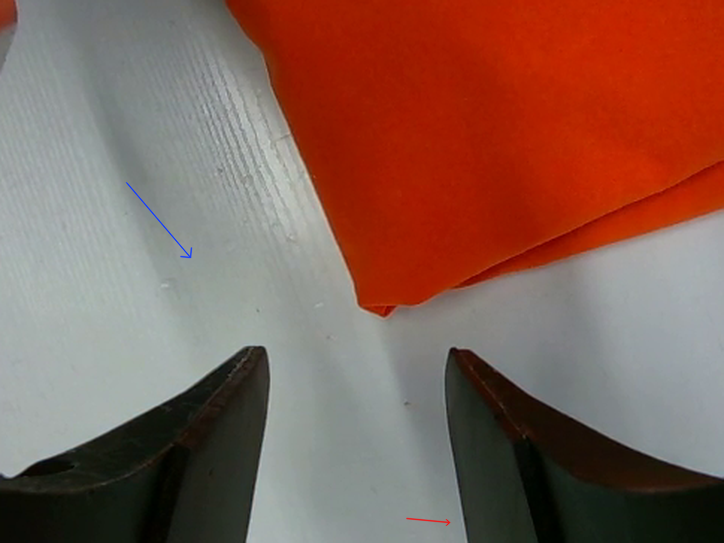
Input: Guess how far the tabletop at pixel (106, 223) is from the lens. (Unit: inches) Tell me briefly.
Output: The depth is 9 inches.
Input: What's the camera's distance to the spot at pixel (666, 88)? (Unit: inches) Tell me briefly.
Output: Somewhere near 7 inches.
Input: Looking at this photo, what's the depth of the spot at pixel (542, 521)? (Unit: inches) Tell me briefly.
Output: The depth is 3 inches.
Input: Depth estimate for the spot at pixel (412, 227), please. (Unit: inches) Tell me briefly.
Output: I'd estimate 7 inches.
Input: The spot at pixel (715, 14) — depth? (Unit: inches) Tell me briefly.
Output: I'd estimate 6 inches.
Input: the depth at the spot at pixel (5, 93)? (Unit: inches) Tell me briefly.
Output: 8 inches.
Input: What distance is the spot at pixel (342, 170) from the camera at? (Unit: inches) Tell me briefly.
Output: It's roughly 7 inches from the lens.
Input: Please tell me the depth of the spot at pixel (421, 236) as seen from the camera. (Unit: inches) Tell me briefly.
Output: I'd say 7 inches.
